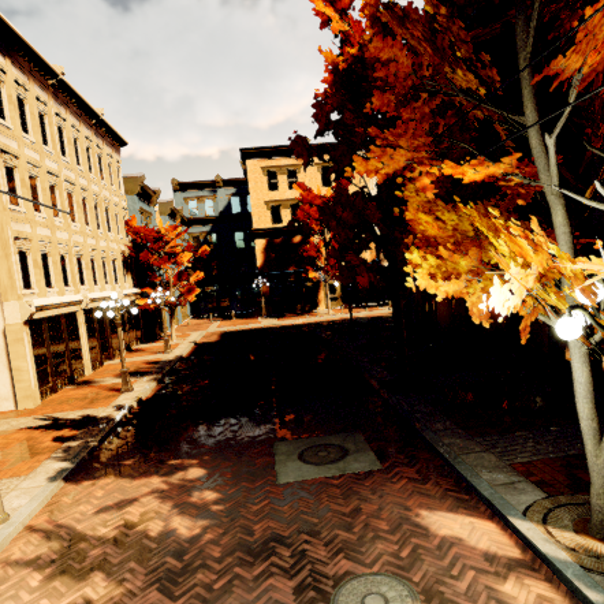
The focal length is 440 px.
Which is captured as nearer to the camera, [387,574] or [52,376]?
[387,574]

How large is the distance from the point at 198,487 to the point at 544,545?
19.4ft

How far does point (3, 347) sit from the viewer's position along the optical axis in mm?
15236

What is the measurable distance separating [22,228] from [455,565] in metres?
17.2

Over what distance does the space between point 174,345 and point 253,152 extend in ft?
65.6

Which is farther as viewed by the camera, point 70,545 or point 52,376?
point 52,376

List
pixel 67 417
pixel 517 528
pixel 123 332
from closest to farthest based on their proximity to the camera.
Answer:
pixel 517 528
pixel 67 417
pixel 123 332

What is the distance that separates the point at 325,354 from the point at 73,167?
15.1 m

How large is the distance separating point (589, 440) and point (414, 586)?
2.91m

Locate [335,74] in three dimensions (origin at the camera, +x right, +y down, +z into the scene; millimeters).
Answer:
(851, -5736, 11168)

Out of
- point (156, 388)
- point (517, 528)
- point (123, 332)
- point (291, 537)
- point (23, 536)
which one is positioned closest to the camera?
point (517, 528)

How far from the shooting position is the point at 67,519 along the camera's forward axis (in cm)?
769

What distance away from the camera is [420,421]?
10254 mm

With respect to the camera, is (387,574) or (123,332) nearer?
(387,574)

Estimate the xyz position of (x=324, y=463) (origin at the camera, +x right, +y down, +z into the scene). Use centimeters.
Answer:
(46, 331, 883)

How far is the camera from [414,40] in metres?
6.19

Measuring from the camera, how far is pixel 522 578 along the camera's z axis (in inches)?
204

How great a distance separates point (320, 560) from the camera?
19.3 ft

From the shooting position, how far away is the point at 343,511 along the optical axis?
7.03 m

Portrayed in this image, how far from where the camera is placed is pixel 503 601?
15.9 feet

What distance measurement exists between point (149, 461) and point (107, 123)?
22.2 metres

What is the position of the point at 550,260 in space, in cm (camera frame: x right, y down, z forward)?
(239, -40, 418)

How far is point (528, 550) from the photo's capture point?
5.66 metres
